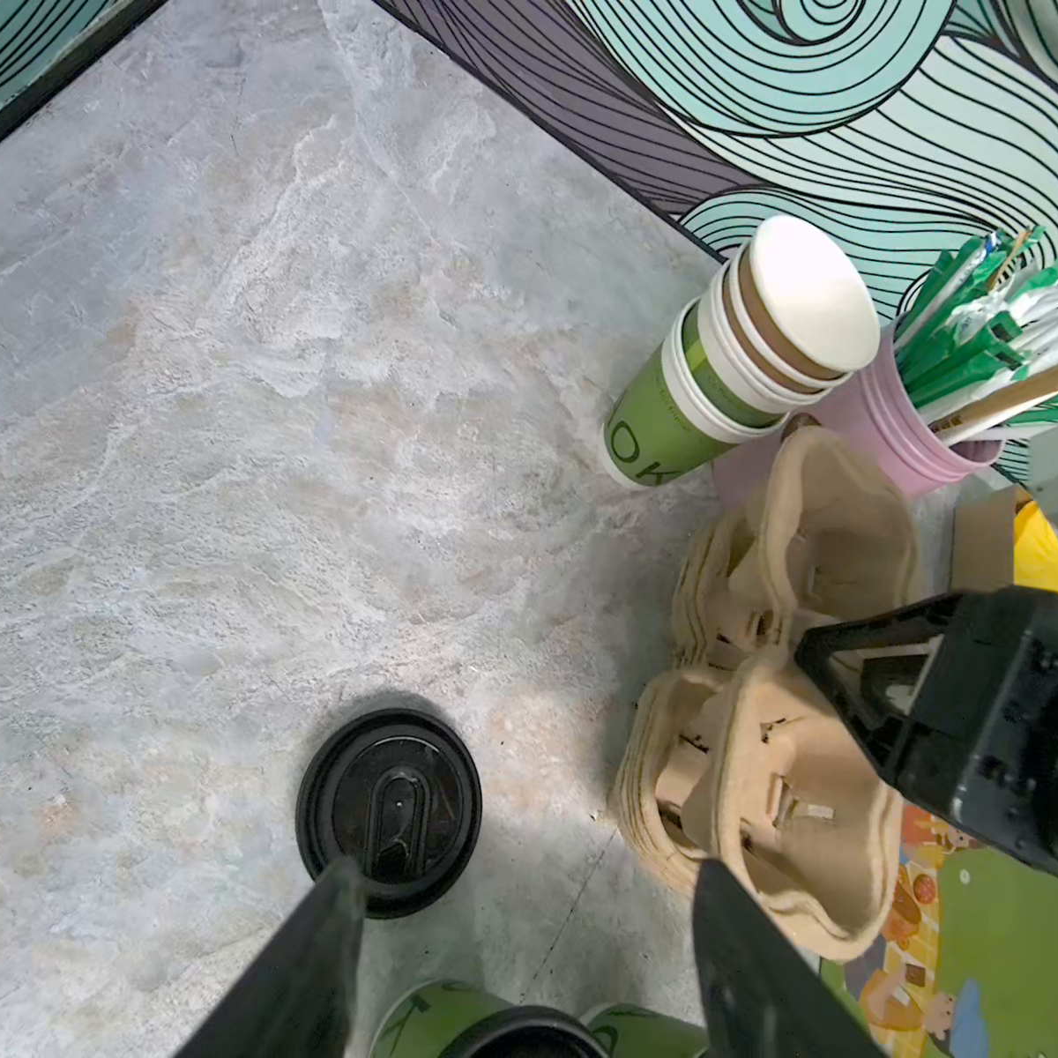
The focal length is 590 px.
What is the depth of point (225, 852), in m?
0.27
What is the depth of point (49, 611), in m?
0.27
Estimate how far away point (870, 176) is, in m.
0.53
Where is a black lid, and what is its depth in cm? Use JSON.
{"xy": [390, 795], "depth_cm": 28.2}
